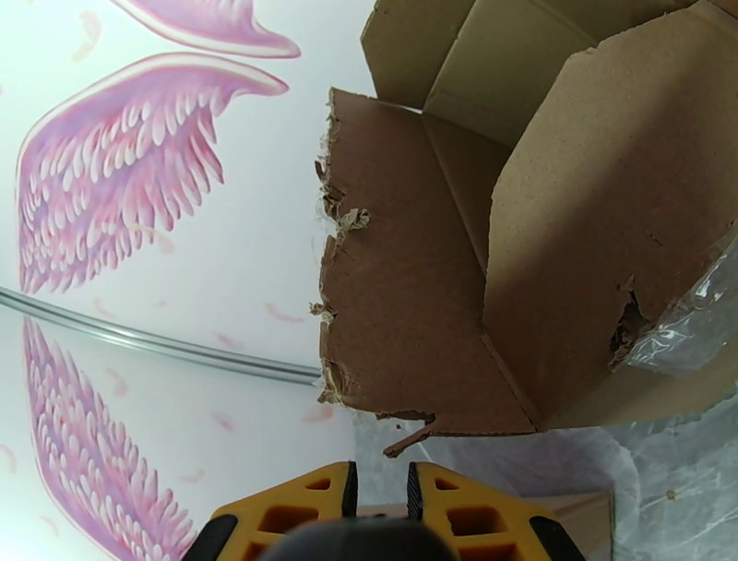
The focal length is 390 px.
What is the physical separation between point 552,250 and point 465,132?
194mm

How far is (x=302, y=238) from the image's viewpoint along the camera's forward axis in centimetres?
51.1

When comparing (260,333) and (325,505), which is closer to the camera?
(325,505)

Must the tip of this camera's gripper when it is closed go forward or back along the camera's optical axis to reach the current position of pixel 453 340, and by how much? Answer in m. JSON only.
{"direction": "forward", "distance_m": 0.027}

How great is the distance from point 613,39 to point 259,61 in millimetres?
337

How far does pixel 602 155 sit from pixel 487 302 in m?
0.06

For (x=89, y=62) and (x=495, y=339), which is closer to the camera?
(x=495, y=339)

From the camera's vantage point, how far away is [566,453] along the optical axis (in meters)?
0.26

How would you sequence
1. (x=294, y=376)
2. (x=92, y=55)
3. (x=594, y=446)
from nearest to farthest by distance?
1. (x=594, y=446)
2. (x=92, y=55)
3. (x=294, y=376)

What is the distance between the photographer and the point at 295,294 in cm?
60.7

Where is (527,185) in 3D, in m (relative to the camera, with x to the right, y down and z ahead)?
(0.043, -0.028, 0.106)

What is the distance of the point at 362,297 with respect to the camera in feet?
0.38

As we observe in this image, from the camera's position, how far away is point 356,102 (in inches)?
8.92

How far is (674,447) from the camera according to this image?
171 millimetres

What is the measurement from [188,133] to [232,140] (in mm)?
54

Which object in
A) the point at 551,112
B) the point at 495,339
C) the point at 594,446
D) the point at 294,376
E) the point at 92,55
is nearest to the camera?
the point at 551,112

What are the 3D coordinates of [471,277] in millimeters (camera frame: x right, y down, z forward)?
(34, -2, 144)

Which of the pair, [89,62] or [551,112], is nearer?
[551,112]

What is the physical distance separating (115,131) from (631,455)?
23.37 inches

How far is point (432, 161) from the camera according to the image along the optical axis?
0.678 ft

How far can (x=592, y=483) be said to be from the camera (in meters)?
0.22

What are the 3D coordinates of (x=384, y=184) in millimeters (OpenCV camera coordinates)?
(2, -42, 166)

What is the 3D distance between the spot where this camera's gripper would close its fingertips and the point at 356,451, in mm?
658

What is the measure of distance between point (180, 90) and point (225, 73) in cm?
5.7

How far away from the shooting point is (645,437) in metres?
0.20

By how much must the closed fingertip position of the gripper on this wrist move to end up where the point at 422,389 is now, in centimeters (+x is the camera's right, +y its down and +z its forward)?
(0.9, -2.0, 1.1)

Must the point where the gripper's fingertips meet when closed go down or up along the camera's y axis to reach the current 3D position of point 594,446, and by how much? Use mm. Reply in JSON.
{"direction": "down", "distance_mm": 73}
